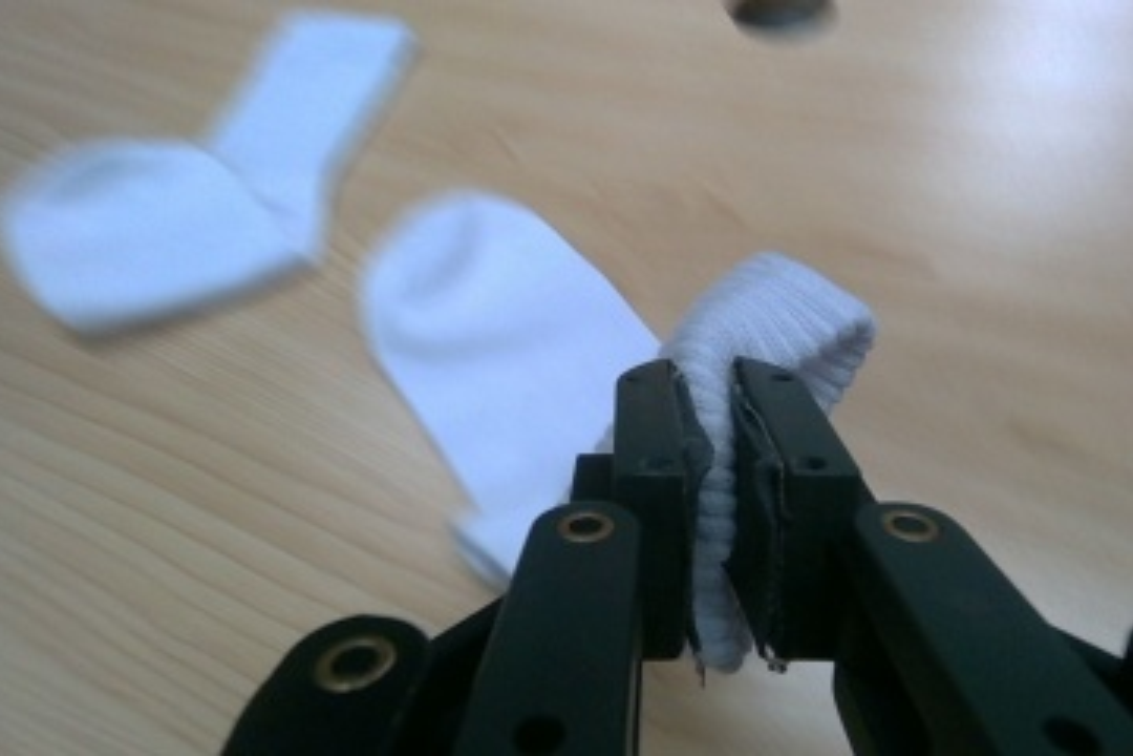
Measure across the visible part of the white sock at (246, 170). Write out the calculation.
Physical size ≈ 16.0 cm
Edge pixels: (36, 295), (394, 84)
Size in pixels = sqrt((394 - 36)^2 + (295 - 84)^2) = 416 px
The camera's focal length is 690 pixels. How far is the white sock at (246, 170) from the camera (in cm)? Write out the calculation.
Distance from the camera = focal length * physical size / size in pixels = 690 * 16.0 / 416 = 26.5 cm
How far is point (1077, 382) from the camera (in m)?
0.205
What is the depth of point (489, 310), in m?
0.237
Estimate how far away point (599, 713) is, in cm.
4.9
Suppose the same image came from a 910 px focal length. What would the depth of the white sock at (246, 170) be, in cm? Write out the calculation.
Distance from the camera = focal length * physical size / size in pixels = 910 * 16.0 / 416 = 35.0 cm
